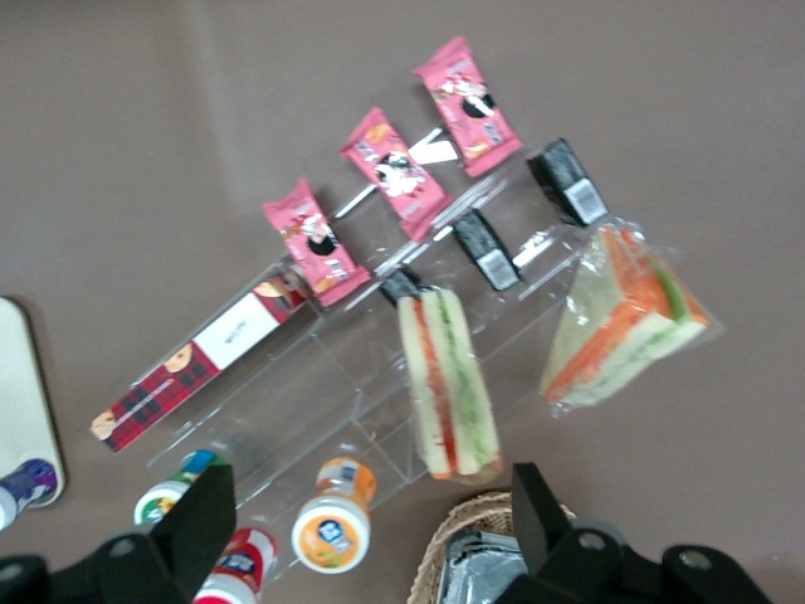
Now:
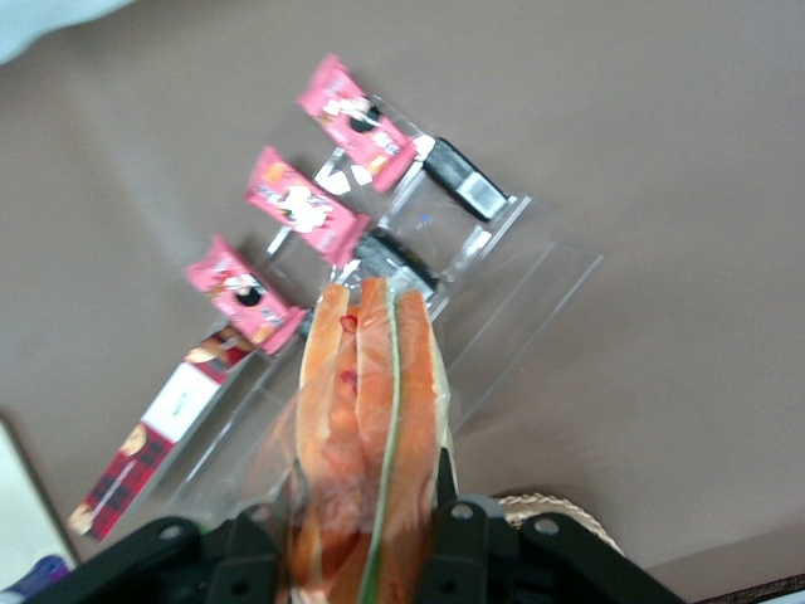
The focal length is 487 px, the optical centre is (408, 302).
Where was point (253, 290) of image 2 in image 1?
[327, 240]
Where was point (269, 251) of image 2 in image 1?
[347, 206]
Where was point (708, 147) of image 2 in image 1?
[769, 210]
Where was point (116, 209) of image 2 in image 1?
[198, 130]
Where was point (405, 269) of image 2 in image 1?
[497, 252]
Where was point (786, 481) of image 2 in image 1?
[761, 528]
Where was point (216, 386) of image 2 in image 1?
[276, 324]
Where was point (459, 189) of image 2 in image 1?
[567, 190]
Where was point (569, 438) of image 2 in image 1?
[578, 448]
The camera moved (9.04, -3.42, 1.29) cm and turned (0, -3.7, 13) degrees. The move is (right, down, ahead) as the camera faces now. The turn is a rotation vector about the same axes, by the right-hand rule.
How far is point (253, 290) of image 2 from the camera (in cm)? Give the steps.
In image 1: (327, 240)
Lens distortion: small
Corrected for the turn = (327, 240) rotated by (0, 3.7, -13) degrees = (347, 257)
Shift in x = 347 - 253 = 94 px
Pixels from centre = 347 - 408 = -61 px
Depth = (focal length * move right - pixels from centre * move ahead) / shift = (487 * 9.04 - (-61) * 1.29) / 94 = (4402.48 - (-78.69)) / 94 = 4481.17 / 94 = 47.7 cm
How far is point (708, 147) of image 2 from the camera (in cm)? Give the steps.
In image 1: (769, 210)
Lens distortion: small
Corrected for the turn = (769, 210) rotated by (0, 3.7, -13) degrees = (788, 119)
Shift in x = 788 - 708 = 80 px
Pixels from centre = 788 - 408 = 380 px
Depth = (focal length * move right - pixels from centre * move ahead) / shift = (487 * 9.04 - 380 * 1.29) / 80 = (4402.48 - 490.2) / 80 = 3912.28 / 80 = 48.9 cm
